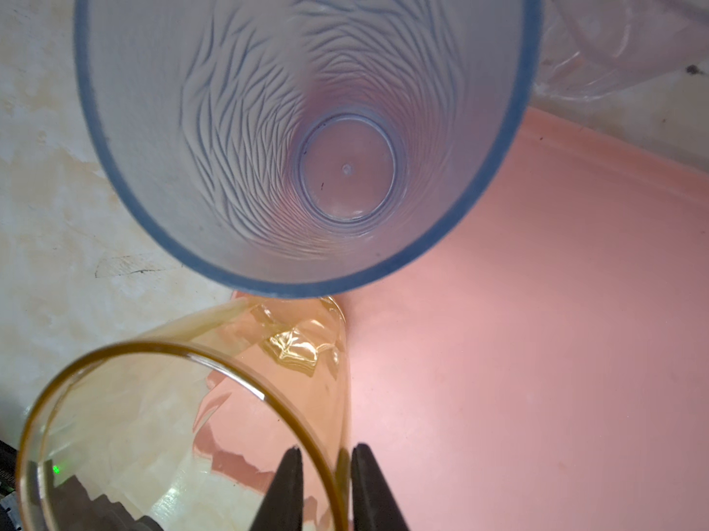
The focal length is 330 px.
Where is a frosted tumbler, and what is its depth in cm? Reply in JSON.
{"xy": [356, 144], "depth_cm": 18.8}
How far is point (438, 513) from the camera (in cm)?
21.7
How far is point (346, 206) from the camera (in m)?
0.195
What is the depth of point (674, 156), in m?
0.170
